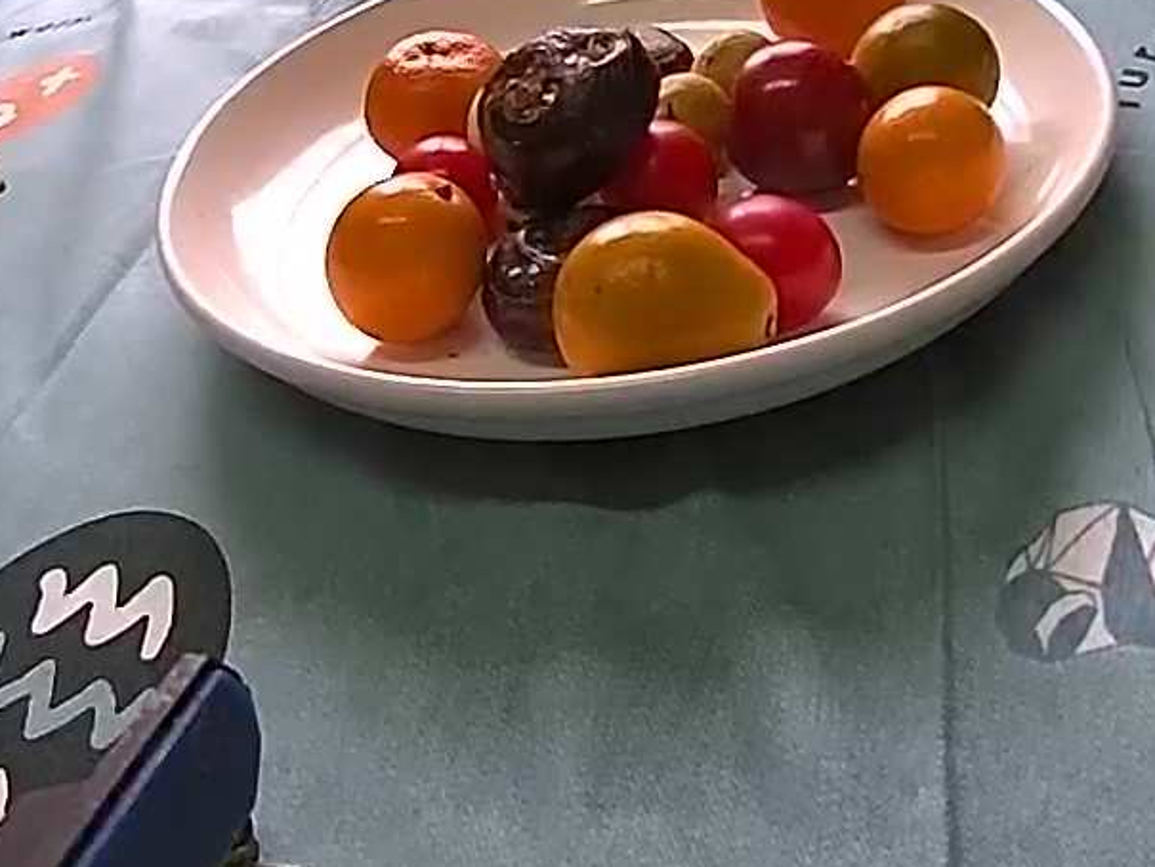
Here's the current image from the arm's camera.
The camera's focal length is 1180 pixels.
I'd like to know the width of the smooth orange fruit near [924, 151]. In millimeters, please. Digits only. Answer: 35
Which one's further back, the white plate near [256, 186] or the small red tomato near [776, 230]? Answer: white plate
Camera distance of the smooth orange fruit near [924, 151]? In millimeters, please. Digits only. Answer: 267
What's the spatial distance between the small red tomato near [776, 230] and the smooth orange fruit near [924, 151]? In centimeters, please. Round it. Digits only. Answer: 5
